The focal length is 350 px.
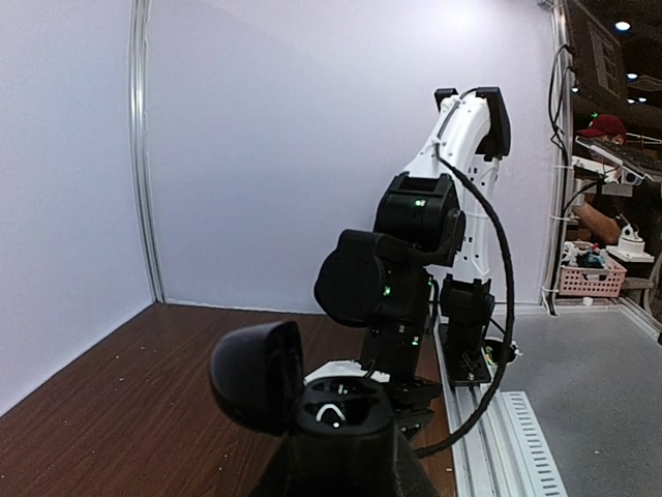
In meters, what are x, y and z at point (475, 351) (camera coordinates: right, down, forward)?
(0.231, 0.158, 0.552)

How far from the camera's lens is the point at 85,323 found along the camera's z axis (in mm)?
625

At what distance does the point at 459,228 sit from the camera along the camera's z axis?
0.310 metres

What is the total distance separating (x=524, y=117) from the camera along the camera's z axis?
2.107ft

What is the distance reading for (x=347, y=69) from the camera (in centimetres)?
68.1

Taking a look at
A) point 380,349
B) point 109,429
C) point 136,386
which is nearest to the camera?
point 380,349

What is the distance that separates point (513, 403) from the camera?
0.441 meters

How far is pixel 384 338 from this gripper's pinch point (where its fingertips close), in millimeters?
216

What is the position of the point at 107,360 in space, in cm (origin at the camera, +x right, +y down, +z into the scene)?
(-45.9, 20.1, 56.1)

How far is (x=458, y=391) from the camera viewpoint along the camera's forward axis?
48.5 cm

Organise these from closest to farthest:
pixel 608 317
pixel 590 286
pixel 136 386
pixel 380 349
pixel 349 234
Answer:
pixel 349 234
pixel 380 349
pixel 136 386
pixel 608 317
pixel 590 286

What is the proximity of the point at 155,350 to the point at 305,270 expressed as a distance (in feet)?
1.259

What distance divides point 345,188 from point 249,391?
0.710m

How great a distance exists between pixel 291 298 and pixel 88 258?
1.636ft

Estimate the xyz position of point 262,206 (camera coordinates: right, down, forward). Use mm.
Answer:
(-182, -122, 791)

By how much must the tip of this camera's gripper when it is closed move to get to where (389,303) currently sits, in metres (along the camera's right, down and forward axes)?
(0.035, -0.020, 0.160)

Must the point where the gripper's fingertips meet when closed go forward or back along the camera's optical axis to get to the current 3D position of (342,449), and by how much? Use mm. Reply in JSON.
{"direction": "back", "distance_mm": 37}

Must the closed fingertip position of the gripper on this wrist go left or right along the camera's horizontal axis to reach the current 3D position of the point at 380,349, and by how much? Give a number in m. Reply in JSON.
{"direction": "right", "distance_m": 0.035}

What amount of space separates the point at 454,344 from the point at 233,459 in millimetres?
394

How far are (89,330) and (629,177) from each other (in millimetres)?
1303

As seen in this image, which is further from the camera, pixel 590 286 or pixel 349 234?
pixel 590 286

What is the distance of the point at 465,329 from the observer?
543mm

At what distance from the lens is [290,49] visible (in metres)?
0.686

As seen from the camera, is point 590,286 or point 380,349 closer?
point 380,349

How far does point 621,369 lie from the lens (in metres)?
0.461

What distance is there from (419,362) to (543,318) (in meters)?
0.340
